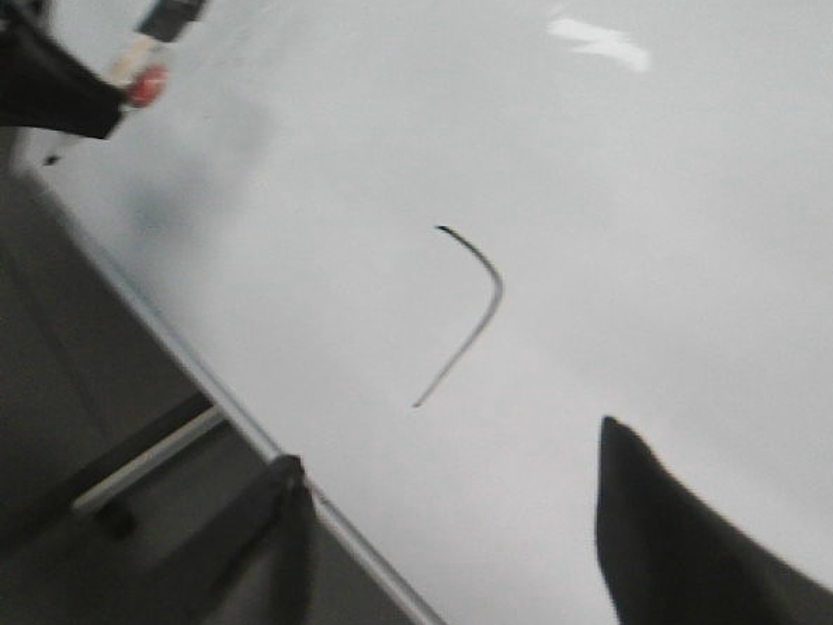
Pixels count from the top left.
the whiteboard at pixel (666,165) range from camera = 33.2 cm
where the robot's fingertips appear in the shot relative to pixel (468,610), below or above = above
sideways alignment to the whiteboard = 10.1 cm to the right
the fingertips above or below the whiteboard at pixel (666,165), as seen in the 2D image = below
